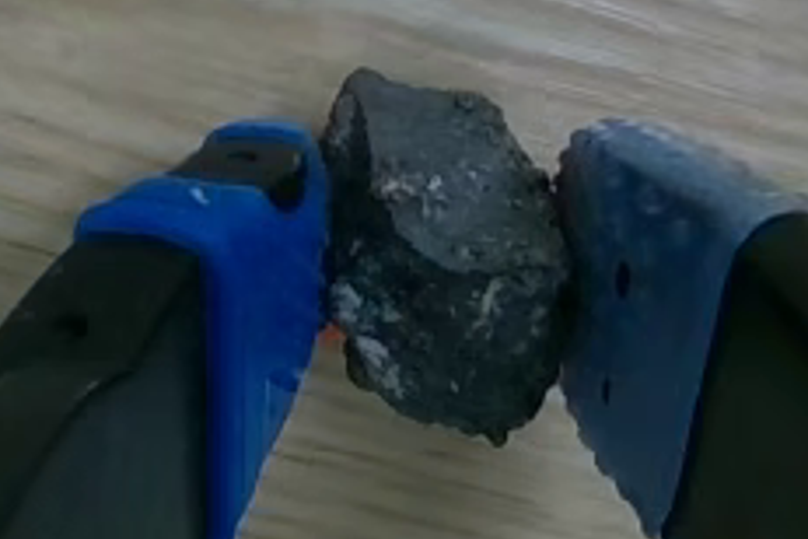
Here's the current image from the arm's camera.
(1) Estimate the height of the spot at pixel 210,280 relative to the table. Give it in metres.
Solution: roughly 0.017 meters
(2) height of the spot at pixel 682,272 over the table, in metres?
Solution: roughly 0.016 meters
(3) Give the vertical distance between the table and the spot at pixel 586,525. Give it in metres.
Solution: roughly 0.000 meters
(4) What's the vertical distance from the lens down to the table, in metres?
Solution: roughly 0.129 meters
